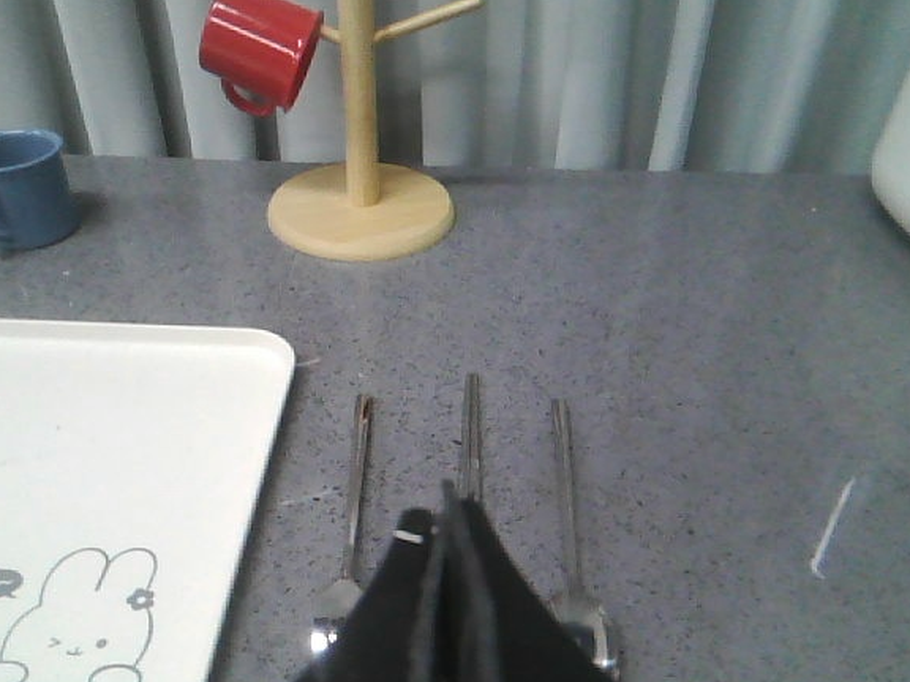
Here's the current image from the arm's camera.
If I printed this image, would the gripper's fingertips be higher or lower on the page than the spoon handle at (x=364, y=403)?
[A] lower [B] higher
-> [A]
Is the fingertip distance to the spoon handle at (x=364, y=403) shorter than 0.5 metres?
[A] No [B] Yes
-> [B]
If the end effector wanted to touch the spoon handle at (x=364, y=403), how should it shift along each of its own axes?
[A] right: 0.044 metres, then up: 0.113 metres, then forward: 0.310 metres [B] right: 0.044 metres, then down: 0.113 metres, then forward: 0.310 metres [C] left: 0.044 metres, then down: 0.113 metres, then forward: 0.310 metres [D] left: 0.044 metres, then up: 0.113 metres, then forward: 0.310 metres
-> [C]
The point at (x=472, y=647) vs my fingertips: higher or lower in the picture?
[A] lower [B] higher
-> [A]
